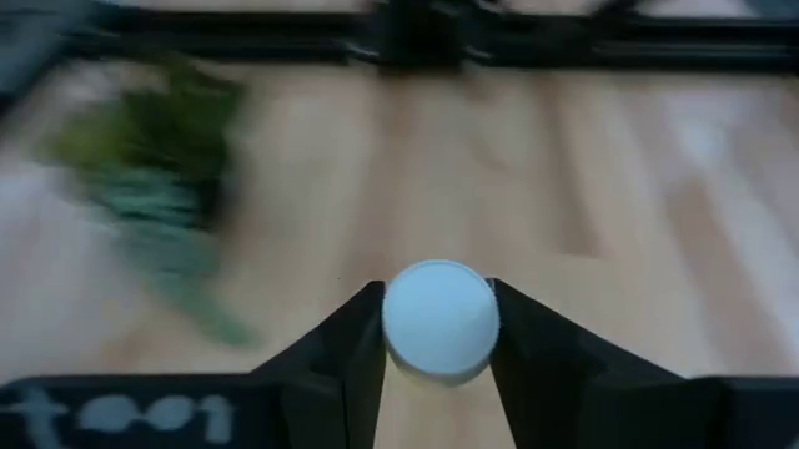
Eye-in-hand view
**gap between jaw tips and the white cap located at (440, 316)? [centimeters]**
1.9

